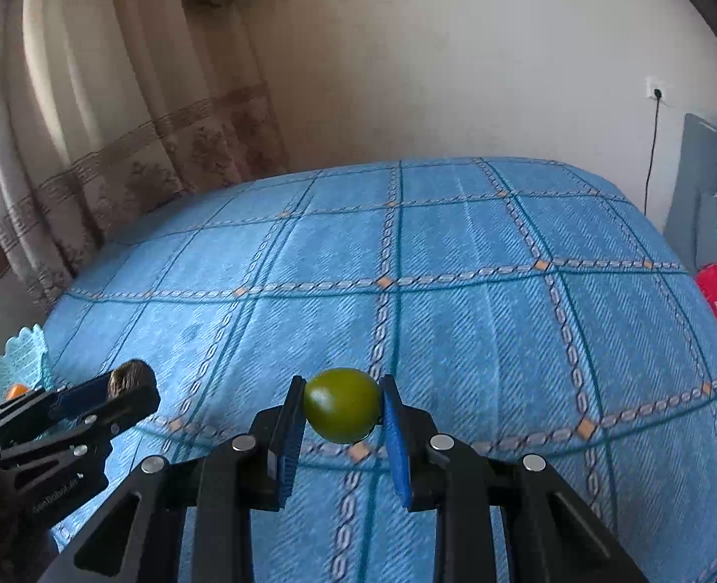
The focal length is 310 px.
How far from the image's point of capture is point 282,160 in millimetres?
1059

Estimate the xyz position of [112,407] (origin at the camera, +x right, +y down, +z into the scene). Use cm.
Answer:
(-12.2, 5.6, 10.9)

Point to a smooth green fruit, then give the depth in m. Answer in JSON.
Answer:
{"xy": [342, 405], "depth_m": 0.099}

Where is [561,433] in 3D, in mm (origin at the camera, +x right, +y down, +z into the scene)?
(108, 72, 123)

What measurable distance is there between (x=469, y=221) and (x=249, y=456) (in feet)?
0.879

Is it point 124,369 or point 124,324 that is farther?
point 124,324

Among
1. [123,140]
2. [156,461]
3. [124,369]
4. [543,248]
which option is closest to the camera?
[156,461]

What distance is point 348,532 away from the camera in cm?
11.2

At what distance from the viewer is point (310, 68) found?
830 millimetres

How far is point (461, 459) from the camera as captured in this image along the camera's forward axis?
0.065 meters

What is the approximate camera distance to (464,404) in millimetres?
151

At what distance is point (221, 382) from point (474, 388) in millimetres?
162

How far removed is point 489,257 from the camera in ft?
0.753

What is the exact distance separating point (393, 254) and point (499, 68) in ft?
3.096

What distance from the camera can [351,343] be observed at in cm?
19.8

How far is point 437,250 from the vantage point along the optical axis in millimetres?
249

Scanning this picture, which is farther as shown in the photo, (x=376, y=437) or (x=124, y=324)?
(x=124, y=324)

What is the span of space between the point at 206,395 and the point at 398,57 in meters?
1.040
